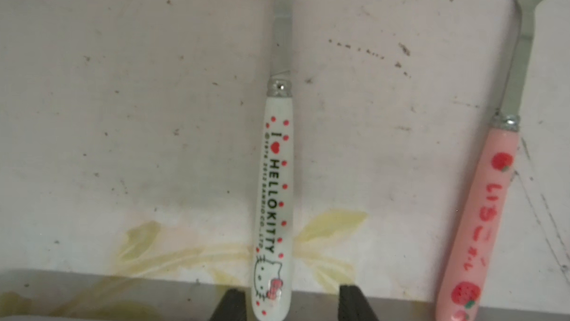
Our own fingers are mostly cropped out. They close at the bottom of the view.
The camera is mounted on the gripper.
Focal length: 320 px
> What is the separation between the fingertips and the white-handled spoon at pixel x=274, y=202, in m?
roughly 0.032 metres
